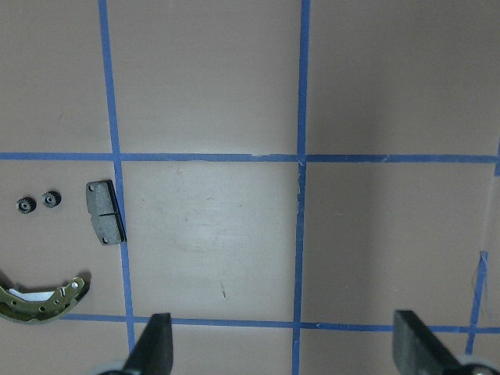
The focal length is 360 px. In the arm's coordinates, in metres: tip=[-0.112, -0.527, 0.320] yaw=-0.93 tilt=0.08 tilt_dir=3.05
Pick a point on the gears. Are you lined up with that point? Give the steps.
Gears: at (51, 200)
Spot straight below the gripper: (276, 190)
Gap right in the picture ≈ -0.302 m
Gap up in the picture ≈ -0.009 m
Picture right, in the arm's axes = (cos(yaw), sin(yaw)) = (cos(-0.93), sin(-0.93)) = (0.598, -0.802)
Picture up, in the arm's axes = (-sin(yaw), cos(yaw)) = (0.802, 0.598)
Move = gap right * picture right + gap up * picture up = -0.302 * (0.598, -0.802) + (-0.009) * (0.802, 0.598) = (-0.188, 0.237) m
Goal = tip + move = (-0.112, -0.527) + (-0.188, 0.237) = (-0.300, -0.290) m
Length of the move = sqrt((-0.188)^2 + 0.237^2) = 0.303 m
Lined up (within 0.02 m)? 0.303 >= 0.02, so no
